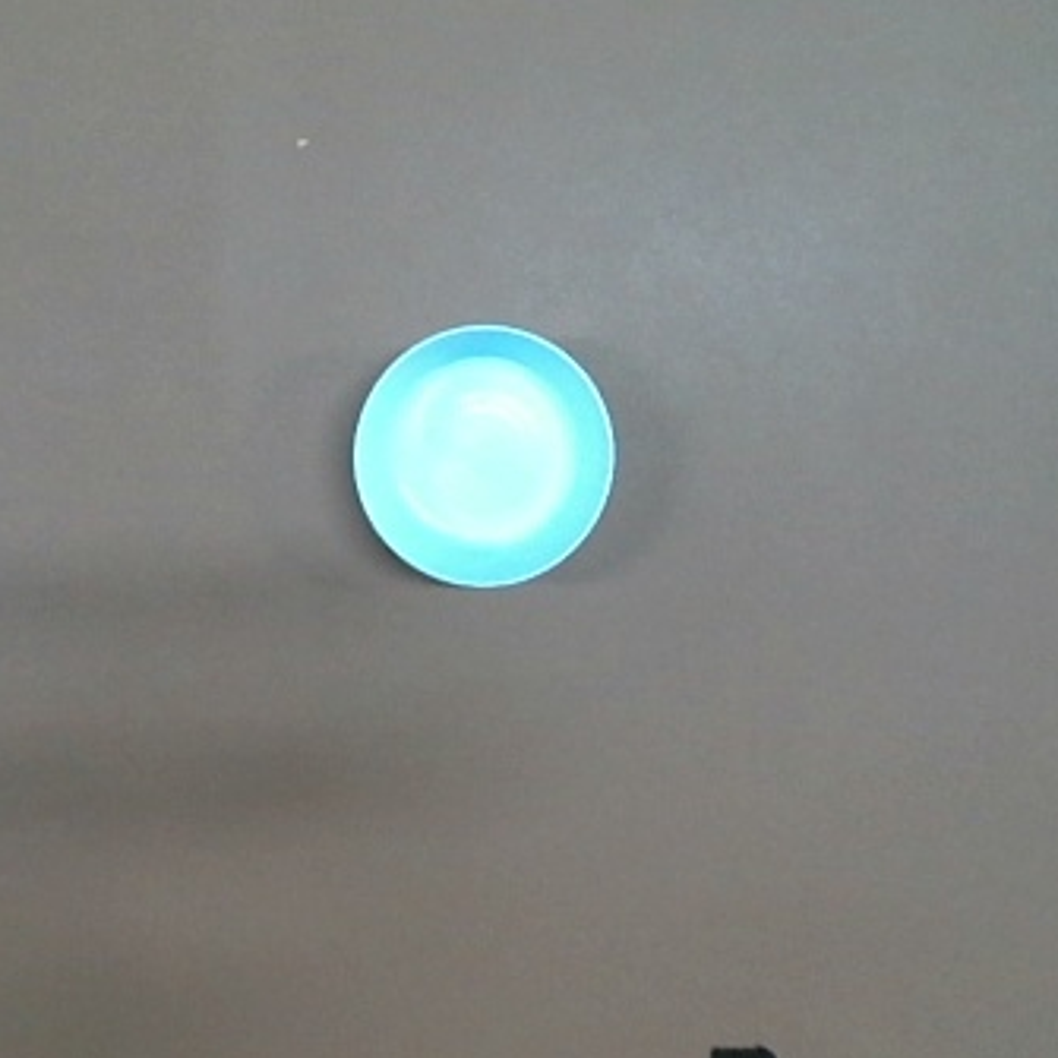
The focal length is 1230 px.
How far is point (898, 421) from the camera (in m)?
0.592
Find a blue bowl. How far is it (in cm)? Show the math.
Location: (481, 440)
Edge pixels: (355, 456), (614, 456)
Apparent span = 614 - 355 = 259 px
Real span ≈ 12.2 cm
Depth = focal length × real span / apparent span = 1230 × 12.2 / 259 = 57.9 cm
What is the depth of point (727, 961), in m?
0.647
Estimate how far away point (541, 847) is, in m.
0.639
